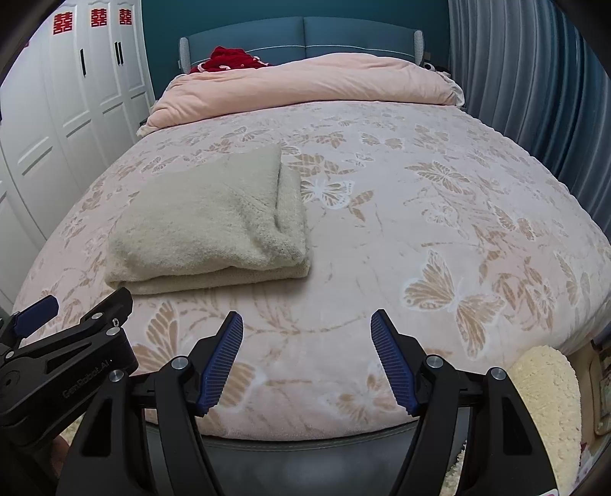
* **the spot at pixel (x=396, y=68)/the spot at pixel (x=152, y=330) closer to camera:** The spot at pixel (x=152, y=330).
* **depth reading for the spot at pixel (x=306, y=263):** 0.239 m.
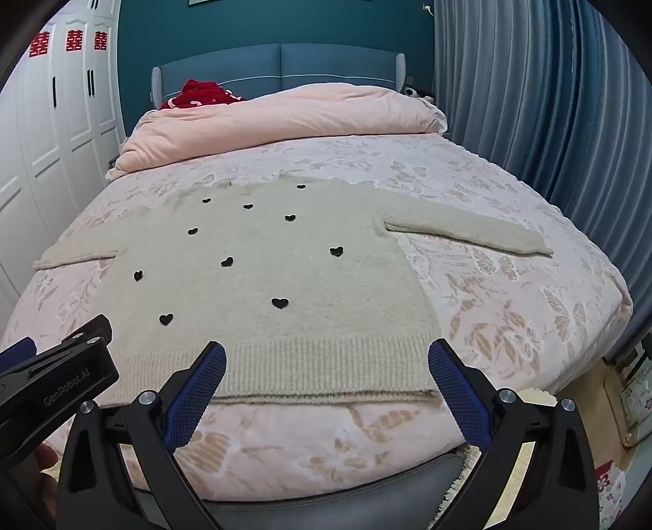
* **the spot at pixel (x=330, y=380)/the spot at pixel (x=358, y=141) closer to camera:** The spot at pixel (x=330, y=380).
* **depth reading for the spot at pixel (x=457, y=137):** 1.618 m.
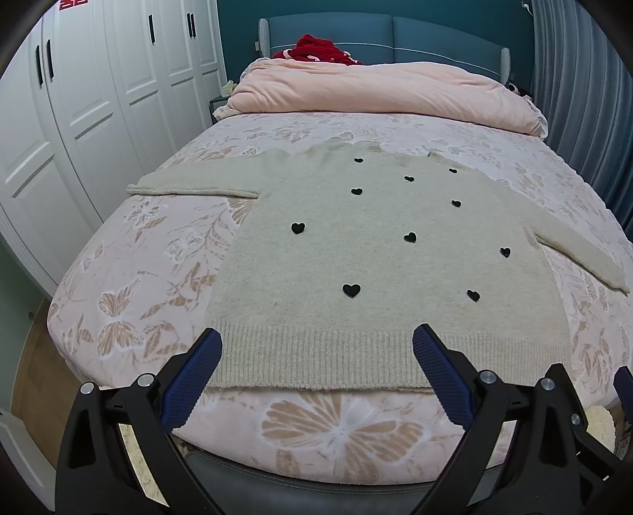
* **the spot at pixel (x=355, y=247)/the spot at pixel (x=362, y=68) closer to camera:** The spot at pixel (x=355, y=247).
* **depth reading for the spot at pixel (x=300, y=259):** 0.314 m.
